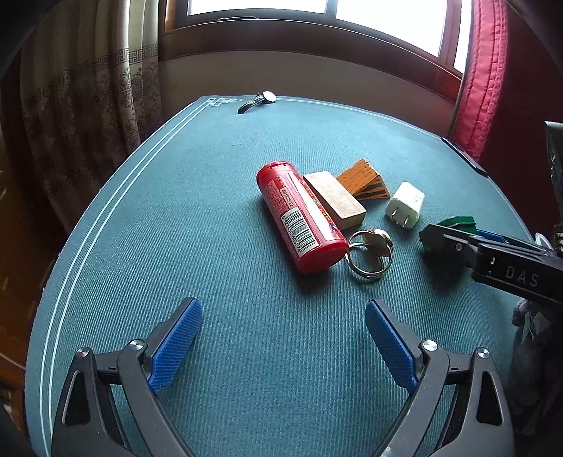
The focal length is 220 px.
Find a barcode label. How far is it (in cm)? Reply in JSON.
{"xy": [302, 237], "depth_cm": 12.5}
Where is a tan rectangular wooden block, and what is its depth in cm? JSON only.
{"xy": [345, 210], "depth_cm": 15.8}
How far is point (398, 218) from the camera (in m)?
0.170
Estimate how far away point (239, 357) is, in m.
0.101
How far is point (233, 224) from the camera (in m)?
0.159
